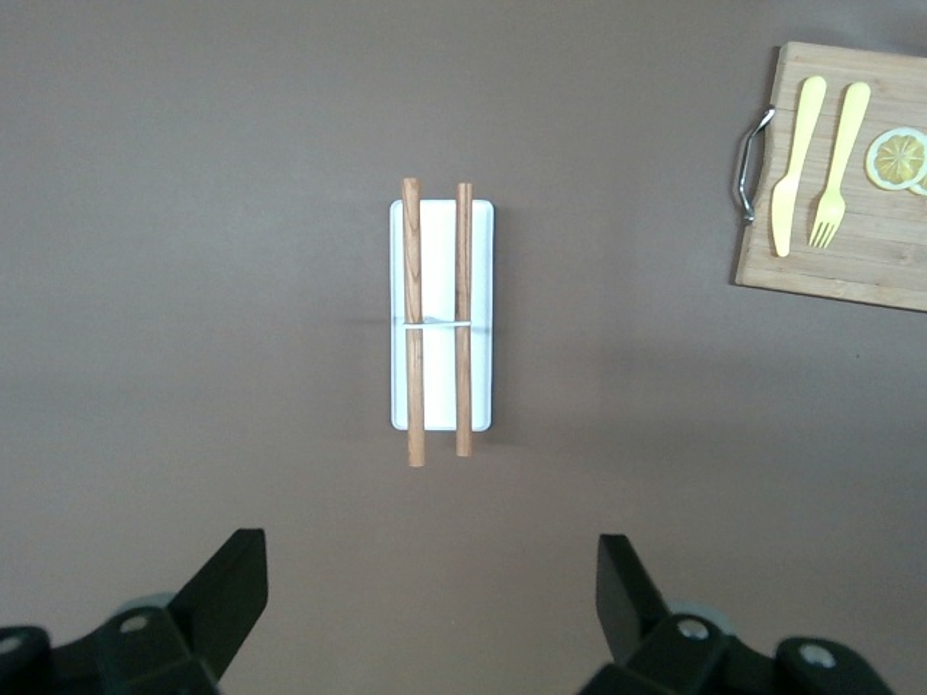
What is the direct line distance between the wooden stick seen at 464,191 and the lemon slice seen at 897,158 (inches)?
17.3
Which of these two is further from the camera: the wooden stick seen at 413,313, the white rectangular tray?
white rectangular tray
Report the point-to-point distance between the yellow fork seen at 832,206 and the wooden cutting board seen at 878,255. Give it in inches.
2.9
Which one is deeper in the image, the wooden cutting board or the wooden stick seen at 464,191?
wooden cutting board
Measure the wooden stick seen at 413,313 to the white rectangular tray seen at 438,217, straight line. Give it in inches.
5.5
